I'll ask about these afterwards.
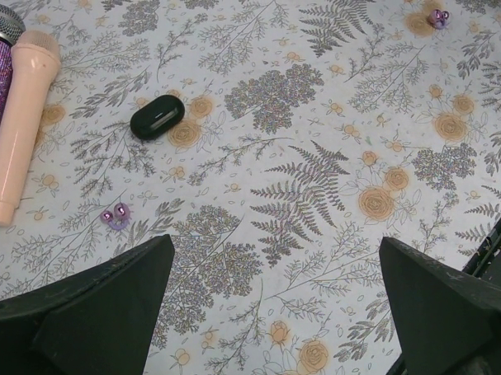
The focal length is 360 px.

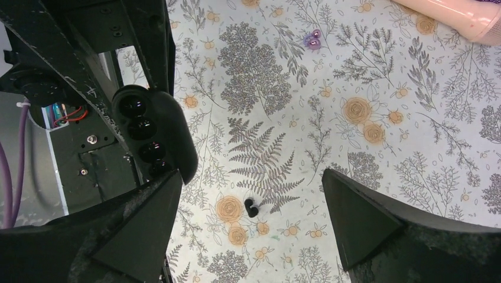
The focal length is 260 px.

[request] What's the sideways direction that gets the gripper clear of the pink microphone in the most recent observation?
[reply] Left.
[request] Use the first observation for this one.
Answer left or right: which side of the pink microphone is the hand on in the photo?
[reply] Right.
